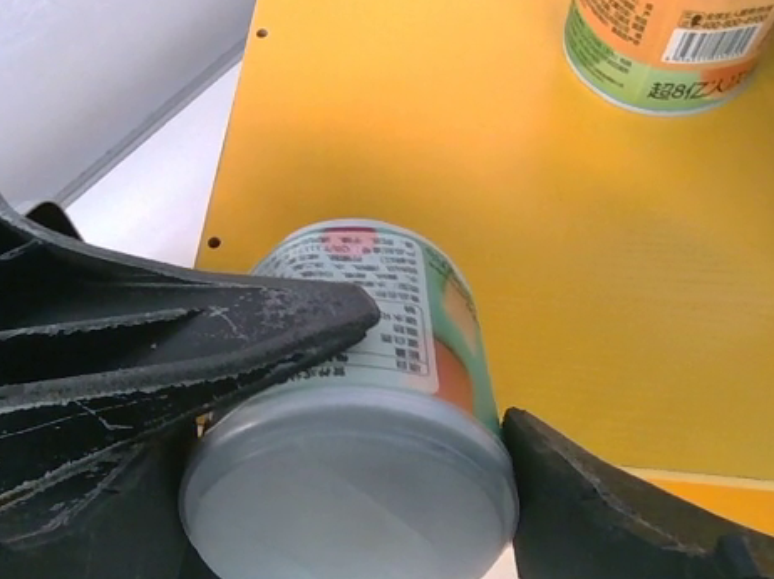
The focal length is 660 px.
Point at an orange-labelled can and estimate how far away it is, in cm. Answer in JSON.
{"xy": [670, 22], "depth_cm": 21.1}
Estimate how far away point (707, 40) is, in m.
0.214
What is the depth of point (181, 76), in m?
0.758
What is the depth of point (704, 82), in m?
0.232
